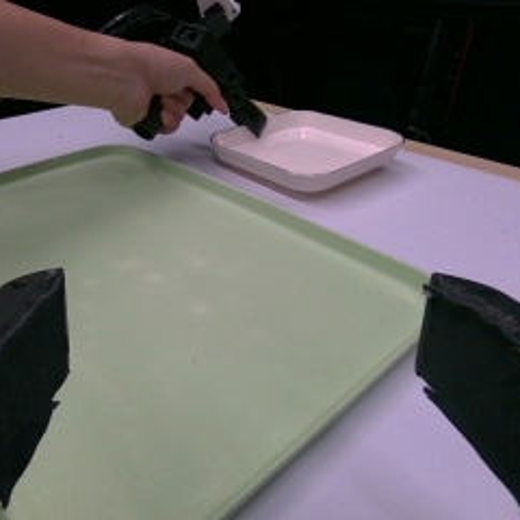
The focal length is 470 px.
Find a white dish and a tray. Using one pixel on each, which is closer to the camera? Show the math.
White dish: at (317, 148), depth ~ 52.5 cm
Tray: at (243, 317), depth ~ 28.1 cm
Comparison: 28.1 < 52.5
Closer: tray
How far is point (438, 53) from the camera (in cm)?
148.6
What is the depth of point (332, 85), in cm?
177.2
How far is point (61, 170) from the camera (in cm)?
47.9
